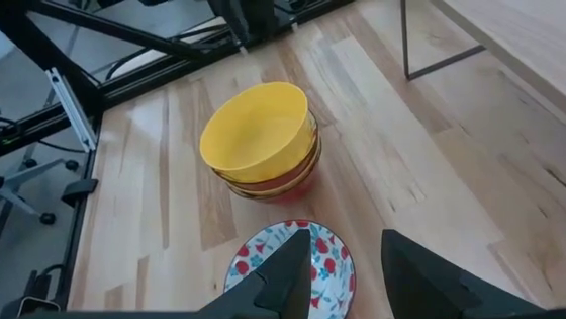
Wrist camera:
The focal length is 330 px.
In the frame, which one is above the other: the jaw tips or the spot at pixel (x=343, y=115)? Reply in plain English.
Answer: In the frame, the spot at pixel (x=343, y=115) is above the jaw tips.
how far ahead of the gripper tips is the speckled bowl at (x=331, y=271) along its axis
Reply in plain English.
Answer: I'd say 17.0 centimetres.
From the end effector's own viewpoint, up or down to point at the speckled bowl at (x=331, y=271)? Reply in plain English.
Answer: Shift down, then it points at the speckled bowl at (x=331, y=271).
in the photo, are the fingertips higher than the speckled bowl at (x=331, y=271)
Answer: Yes.
